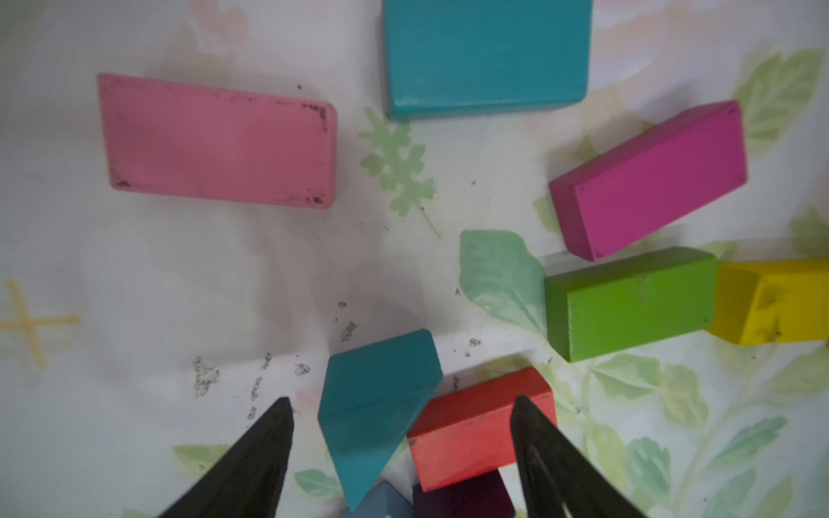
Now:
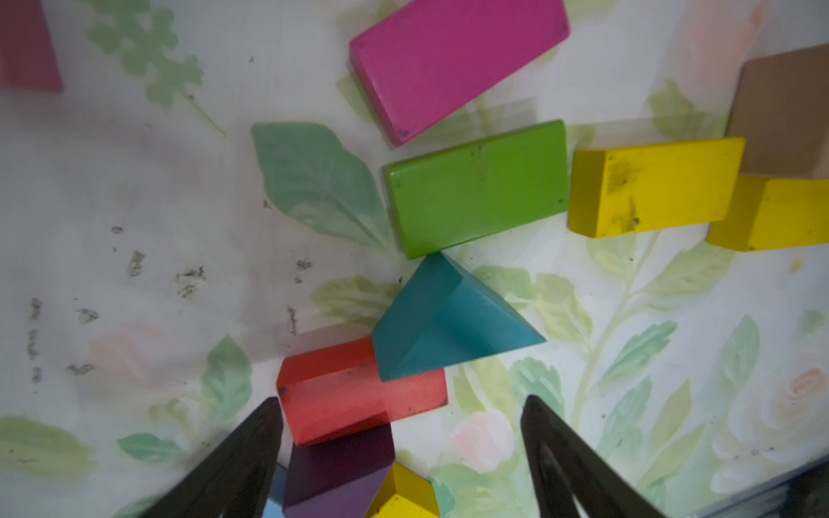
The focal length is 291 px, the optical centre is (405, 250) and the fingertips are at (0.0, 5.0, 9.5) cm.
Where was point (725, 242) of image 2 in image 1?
out of view
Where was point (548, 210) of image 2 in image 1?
[694, 327]
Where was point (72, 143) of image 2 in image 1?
[328, 239]
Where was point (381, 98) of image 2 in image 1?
[586, 227]
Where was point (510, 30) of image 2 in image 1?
[696, 178]
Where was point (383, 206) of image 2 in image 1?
[547, 299]
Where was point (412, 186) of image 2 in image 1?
[585, 306]
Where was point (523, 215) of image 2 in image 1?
[671, 331]
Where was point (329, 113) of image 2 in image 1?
[522, 224]
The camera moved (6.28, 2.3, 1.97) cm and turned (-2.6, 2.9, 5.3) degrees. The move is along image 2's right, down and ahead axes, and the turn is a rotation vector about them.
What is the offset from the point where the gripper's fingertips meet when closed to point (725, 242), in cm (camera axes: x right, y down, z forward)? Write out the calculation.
In image 1: out of view, so can't triangulate
Estimated depth ~ 12.9 cm
Right of the camera = (x - centre x) * depth / focal length = (725 - 405) * 12.9 / 291 = 14.2 cm
Down from the camera = (y - centre y) * depth / focal length = (242 - 250) * 12.9 / 291 = -0.4 cm
From the fingertips = (right, down, depth) - fingertips = (14.2, -0.4, 12.9) - (0.0, 5.0, 9.5) = (14.2, -5.4, 3.4) cm
Between the fingers? no
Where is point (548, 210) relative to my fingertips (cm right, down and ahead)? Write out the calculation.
In image 1: (694, 327)
Lens distortion: small
Corrected for the turn = (694, 327) rotated by (2.6, -2.9, -5.3) degrees = (669, 285)
Shift in x = 669 - 548 = 121 px
Pixels from centre = 669 - 405 = 264 px
Depth = (focal length * move right - pixels from centre * move ahead) / shift = (291 * 6.28 - 264 * 1.97) / 121 = (1827.48 - 520.08) / 121 = 1307.4 / 121 = 10.8 cm
Right of the camera = (x - centre x) * depth / focal length = (548 - 405) * 10.8 / 291 = 5.3 cm
Down from the camera = (y - centre y) * depth / focal length = (210 - 250) * 10.8 / 291 = -1.5 cm
From the fingertips = (right, down, depth) - fingertips = (5.3, -1.5, 10.8) - (0.0, 5.0, 9.5) = (5.3, -6.5, 1.3) cm
Between the fingers? no
